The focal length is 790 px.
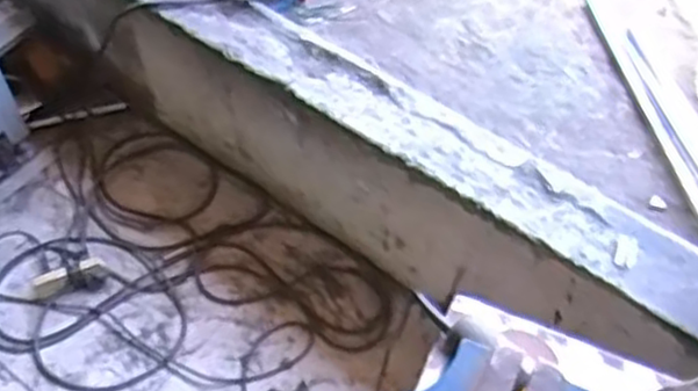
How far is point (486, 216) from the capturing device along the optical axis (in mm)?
1209

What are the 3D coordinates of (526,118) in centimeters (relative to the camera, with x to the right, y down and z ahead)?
(32.3, -13.9, 145.2)

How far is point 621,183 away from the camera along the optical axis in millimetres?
1366

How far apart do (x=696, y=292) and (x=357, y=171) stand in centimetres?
56.4

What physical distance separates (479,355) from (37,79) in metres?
1.39

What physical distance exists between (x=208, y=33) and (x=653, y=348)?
90.0cm

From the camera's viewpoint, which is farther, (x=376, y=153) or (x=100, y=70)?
(x=100, y=70)

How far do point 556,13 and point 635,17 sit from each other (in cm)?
16.0

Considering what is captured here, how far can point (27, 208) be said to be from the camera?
1.64 metres

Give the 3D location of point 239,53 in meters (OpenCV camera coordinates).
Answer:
(-0.191, -0.247, 1.384)

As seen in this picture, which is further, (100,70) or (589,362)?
(100,70)

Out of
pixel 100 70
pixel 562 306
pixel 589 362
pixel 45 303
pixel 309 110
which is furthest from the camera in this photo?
pixel 100 70

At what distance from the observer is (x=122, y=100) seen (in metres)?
1.73

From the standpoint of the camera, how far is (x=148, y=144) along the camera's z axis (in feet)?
5.63

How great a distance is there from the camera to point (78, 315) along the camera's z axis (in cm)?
149.1

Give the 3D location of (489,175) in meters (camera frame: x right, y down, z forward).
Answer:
(0.218, -0.030, 1.234)

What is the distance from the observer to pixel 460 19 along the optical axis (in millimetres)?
1601

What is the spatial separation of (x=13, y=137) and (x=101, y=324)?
1.542ft

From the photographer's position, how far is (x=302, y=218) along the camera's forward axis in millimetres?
1621

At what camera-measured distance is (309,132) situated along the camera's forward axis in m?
1.40

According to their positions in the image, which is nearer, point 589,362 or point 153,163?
point 589,362

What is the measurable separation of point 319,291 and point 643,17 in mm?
856

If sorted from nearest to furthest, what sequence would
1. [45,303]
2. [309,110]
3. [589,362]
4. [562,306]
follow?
[589,362]
[562,306]
[309,110]
[45,303]
